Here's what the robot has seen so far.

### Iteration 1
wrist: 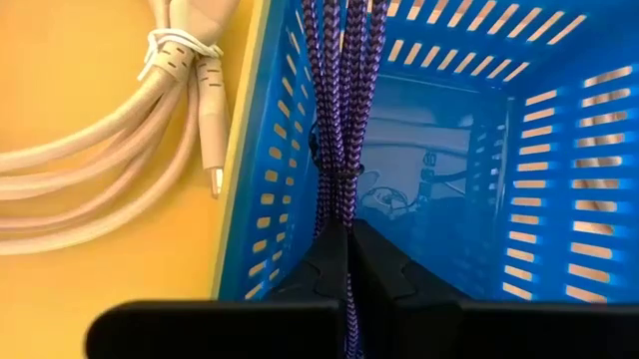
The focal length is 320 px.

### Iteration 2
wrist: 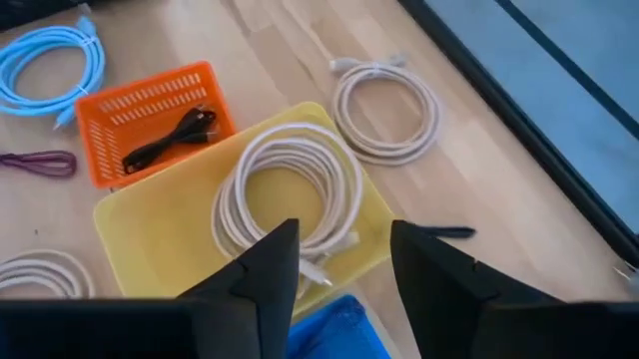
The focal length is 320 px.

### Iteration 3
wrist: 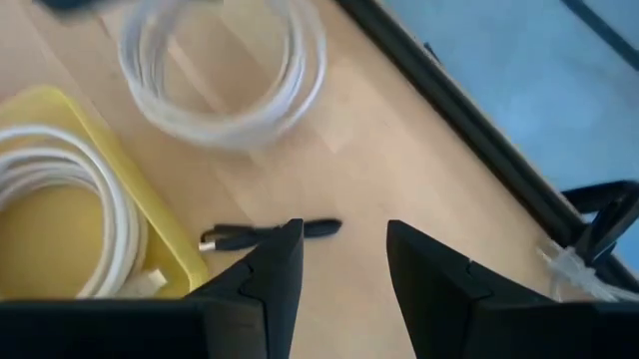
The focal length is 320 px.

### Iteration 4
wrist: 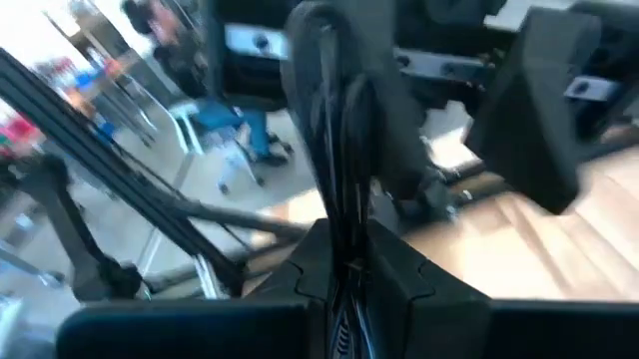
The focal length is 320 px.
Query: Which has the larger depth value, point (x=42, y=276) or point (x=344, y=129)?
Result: point (x=42, y=276)
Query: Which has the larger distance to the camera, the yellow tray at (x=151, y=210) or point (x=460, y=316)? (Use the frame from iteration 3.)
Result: yellow tray at (x=151, y=210)
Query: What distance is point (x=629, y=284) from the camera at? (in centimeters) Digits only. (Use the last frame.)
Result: 35.7
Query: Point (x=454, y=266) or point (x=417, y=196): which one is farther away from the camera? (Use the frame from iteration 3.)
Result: point (x=417, y=196)
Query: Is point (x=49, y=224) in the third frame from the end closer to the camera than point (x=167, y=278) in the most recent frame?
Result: yep
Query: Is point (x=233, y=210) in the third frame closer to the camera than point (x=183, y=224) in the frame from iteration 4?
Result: yep
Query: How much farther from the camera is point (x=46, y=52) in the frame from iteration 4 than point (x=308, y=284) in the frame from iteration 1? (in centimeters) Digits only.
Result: 319.1
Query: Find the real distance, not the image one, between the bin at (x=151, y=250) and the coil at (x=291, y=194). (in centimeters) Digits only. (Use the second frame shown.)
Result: 16.8
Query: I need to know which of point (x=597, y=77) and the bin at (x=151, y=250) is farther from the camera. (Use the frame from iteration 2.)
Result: point (x=597, y=77)
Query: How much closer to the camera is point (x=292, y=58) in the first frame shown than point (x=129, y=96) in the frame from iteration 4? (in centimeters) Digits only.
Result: 368.7
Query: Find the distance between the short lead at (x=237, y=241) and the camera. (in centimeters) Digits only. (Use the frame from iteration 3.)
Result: 26.5
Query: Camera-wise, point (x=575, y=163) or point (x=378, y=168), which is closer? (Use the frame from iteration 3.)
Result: point (x=378, y=168)
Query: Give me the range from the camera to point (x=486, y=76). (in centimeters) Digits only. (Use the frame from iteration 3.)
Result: 123.7
